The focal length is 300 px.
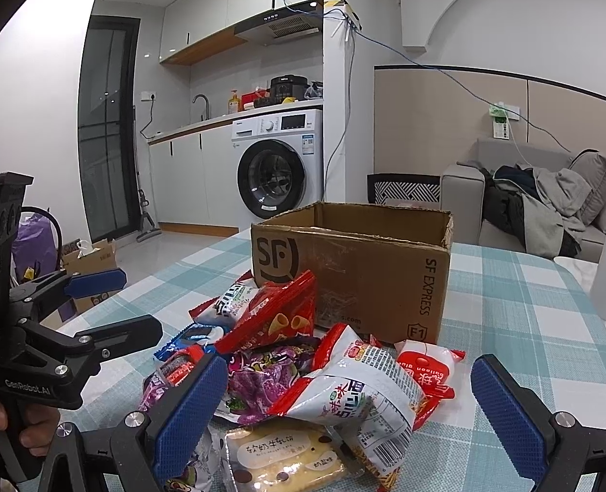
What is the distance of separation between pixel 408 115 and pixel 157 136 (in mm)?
2011

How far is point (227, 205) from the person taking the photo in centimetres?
194.4

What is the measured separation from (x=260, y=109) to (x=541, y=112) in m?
1.966

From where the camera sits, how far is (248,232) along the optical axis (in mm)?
624

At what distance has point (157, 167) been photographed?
87.63 inches

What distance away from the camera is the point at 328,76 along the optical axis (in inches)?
58.92

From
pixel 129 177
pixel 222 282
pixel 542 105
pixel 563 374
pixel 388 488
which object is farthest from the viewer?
pixel 129 177

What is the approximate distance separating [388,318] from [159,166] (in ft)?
8.106

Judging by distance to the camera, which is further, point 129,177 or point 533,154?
point 129,177

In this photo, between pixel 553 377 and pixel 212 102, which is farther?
pixel 212 102

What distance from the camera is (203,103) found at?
2.383m

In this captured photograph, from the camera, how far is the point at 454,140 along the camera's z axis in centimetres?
190.7

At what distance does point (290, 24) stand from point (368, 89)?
750 mm

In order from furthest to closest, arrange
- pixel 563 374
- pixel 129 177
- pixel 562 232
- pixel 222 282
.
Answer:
pixel 129 177 → pixel 562 232 → pixel 222 282 → pixel 563 374

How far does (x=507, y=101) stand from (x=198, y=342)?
7.836 feet

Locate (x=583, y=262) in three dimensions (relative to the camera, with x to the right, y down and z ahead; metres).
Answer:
(0.762, 0.023, 0.539)

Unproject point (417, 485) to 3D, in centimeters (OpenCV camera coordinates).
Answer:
(5.8, 13.2, 11.4)

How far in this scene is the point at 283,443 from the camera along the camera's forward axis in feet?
0.466

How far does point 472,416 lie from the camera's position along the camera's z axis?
0.497 ft

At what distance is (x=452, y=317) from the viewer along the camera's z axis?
0.268 m

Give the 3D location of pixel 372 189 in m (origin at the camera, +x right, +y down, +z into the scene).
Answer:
(0.429, -0.361, 1.806)

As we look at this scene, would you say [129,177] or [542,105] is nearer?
[542,105]

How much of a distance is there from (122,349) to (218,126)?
1903 millimetres
